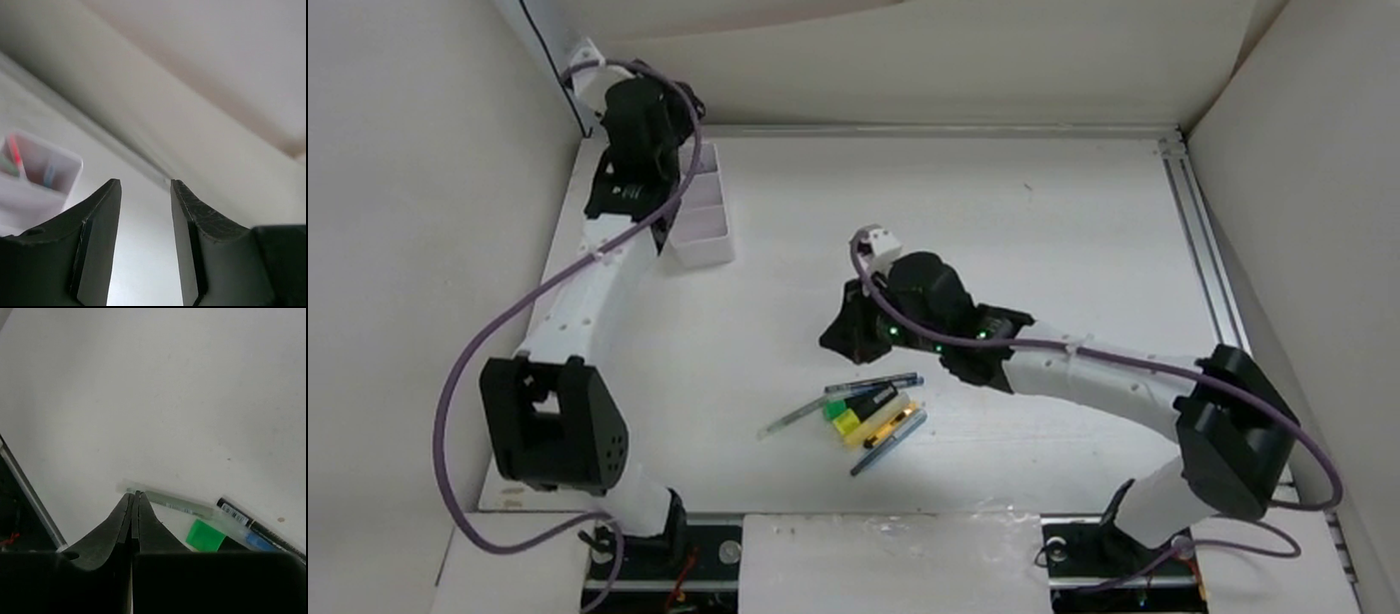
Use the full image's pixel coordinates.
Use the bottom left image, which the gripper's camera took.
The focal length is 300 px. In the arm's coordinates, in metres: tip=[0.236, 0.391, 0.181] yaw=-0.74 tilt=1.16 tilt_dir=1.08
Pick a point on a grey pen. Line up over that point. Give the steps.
Grey pen: at (179, 501)
Where the gripper would land: (223, 510)
Error right in the image ≈ -0.045 m
Error up in the image ≈ 0.011 m
Image right, in the arm's axes = (cos(yaw), sin(yaw)) = (cos(-0.74), sin(-0.74)) = (0.738, -0.674)
Image up, in the arm's axes = (-sin(yaw), cos(yaw)) = (0.674, 0.738)
Move = error right · image right + error up · image up = -0.045 · (0.738, -0.674) + 0.011 · (0.674, 0.738) = (-0.026, 0.038) m
Goal = tip + move = (0.236, 0.391) + (-0.026, 0.038) = (0.210, 0.429) m
Length of the move = √((-0.026)² + 0.038²) = 0.046 m
Lined up before moving (within 0.02 m)? 0.046 ≥ 0.02, so no
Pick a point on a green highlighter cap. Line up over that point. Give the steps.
Green highlighter cap: at (206, 534)
Where the gripper would land: (223, 510)
Error right in the image ≈ -0.017 m
Error up in the image ≈ -0.022 m
Image right, in the arm's axes = (cos(yaw), sin(yaw)) = (cos(-0.74), sin(-0.74)) = (0.738, -0.674)
Image up, in the arm's axes = (-sin(yaw), cos(yaw)) = (0.674, 0.738)
Move = error right · image right + error up · image up = -0.017 · (0.738, -0.674) + (-0.022) · (0.674, 0.738) = (-0.027, -0.005) m
Goal = tip + move = (0.236, 0.391) + (-0.027, -0.005) = (0.209, 0.386) m
Length of the move = √((-0.027)² + (-0.005)²) = 0.027 m
Lined up before moving (within 0.02 m)? 0.027 ≥ 0.02, so no
